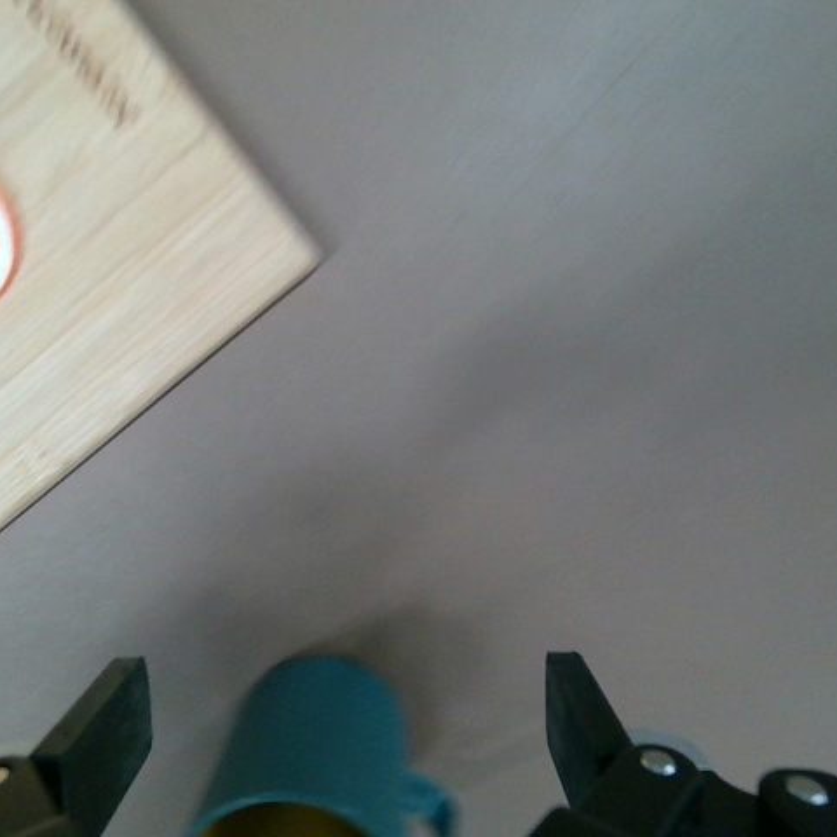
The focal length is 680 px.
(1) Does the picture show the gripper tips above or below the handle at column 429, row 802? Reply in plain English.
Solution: The gripper tips appear above the handle at column 429, row 802 in the picture.
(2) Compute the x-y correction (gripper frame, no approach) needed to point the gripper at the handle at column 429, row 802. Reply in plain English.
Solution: Move 2.8cm right and 12.4cm down.
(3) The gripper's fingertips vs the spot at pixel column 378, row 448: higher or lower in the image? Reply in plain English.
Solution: In the image, the gripper's fingertips appear lower than the spot at pixel column 378, row 448.
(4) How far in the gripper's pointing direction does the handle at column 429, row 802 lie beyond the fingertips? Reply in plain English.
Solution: I'd say 12.0cm.
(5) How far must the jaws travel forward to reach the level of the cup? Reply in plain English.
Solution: Estimated 5.9cm.
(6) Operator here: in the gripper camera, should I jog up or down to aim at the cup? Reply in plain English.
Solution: Go down to aim at the cup.
